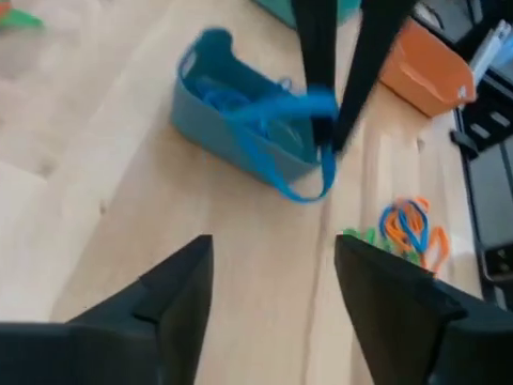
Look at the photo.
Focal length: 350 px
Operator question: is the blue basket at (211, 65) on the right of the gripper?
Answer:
nope
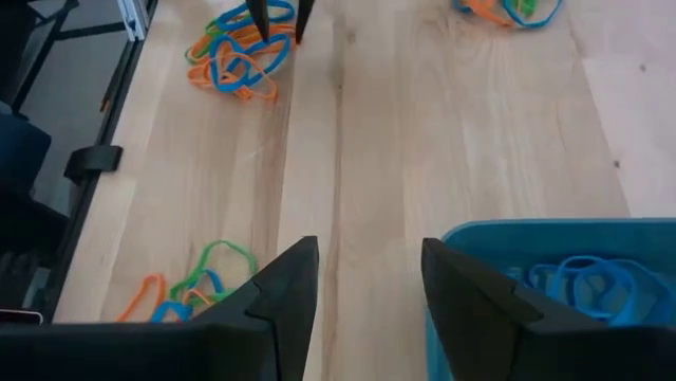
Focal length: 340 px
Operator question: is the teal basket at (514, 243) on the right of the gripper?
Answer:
yep
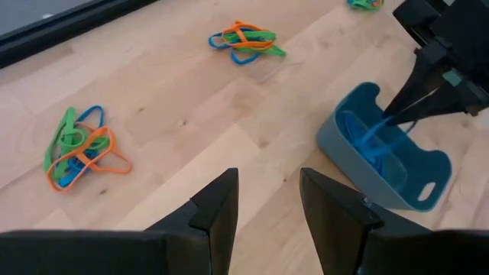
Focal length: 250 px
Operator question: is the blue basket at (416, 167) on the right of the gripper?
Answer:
yep
